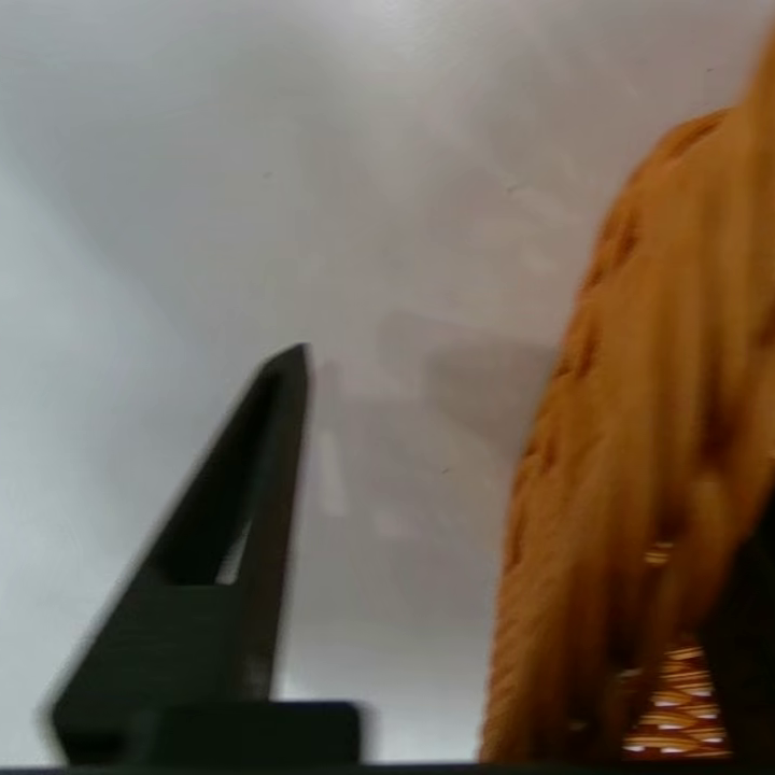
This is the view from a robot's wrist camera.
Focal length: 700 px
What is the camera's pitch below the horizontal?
About 63°
